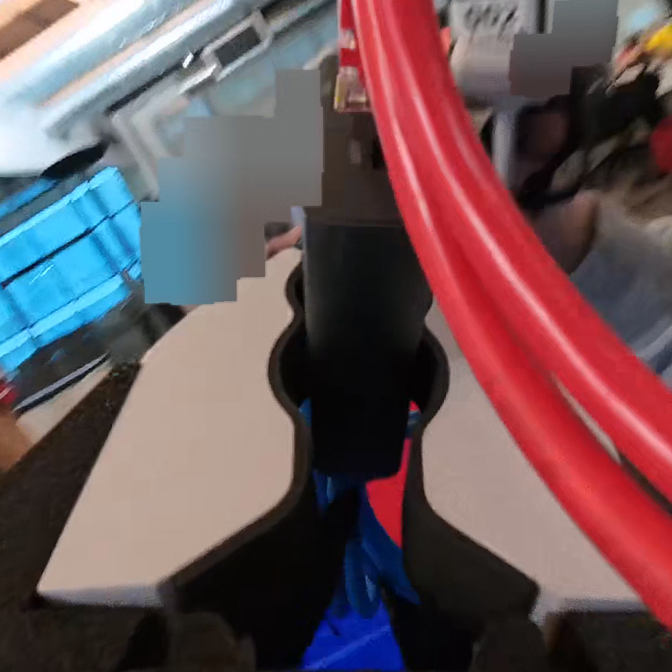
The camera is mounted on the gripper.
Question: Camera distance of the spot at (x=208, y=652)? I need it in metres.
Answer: 0.059 metres

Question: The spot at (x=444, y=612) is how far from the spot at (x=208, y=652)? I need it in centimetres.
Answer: 3.2 centimetres

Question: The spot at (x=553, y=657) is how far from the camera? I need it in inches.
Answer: 2.6 inches

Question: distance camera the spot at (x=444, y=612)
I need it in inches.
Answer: 3.1 inches

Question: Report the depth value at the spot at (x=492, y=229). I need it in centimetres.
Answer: 5.1 centimetres

